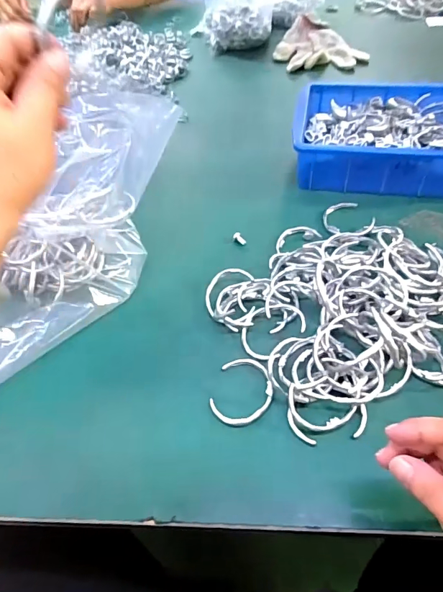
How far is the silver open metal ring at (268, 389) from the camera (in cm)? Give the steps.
Endpoints: (241, 358), (241, 426)
True size ≈ 6.4 cm
Apparent size = 426 - 358 = 68 px
Focal length ≈ 420 px
Depth = focal length * true size / apparent size = 420 * 6.4 / 68 = 39.5 cm
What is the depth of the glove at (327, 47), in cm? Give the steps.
Endpoints: (272, 56), (369, 56)
True size ≈ 19.7 cm
Apparent size = 369 - 272 = 97 px
Depth = focal length * true size / apparent size = 420 * 19.7 / 97 = 85.3 cm
